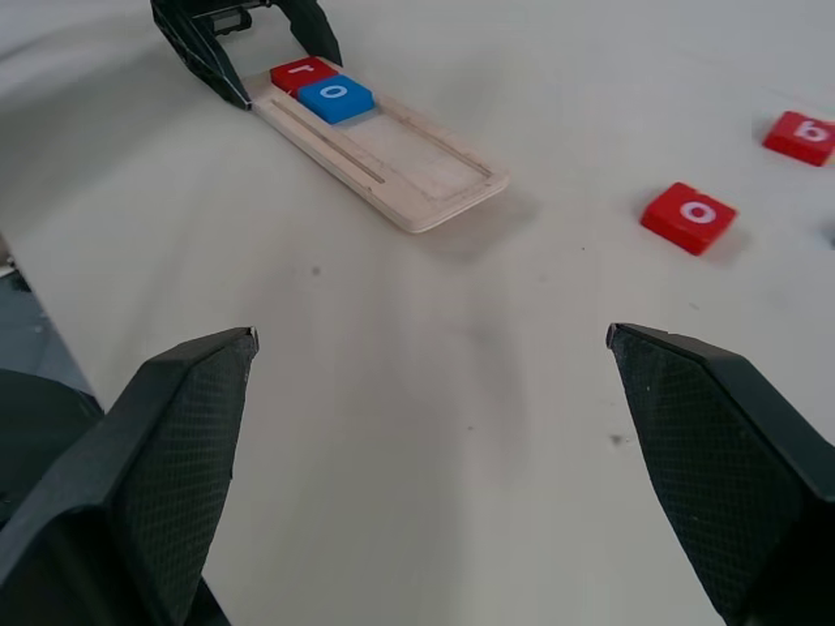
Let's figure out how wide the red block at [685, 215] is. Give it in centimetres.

3.1

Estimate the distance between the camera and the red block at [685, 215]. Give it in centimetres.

22.9

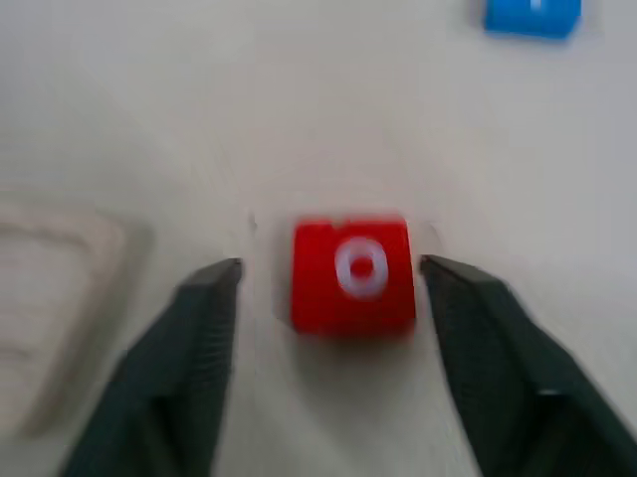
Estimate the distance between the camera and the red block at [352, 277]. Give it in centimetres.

11.1

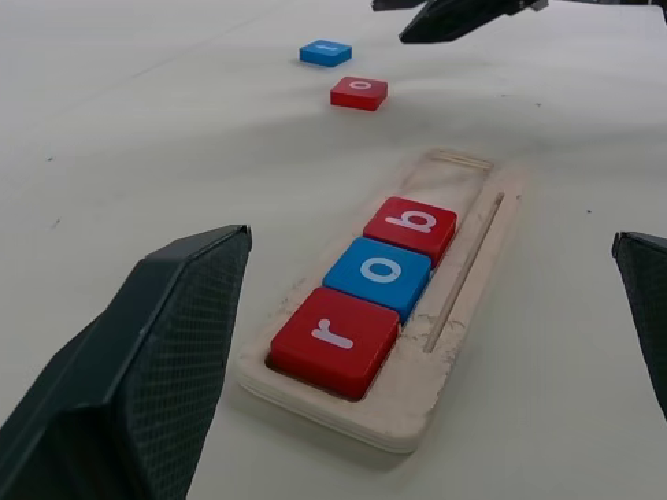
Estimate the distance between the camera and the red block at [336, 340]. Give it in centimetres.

14.8

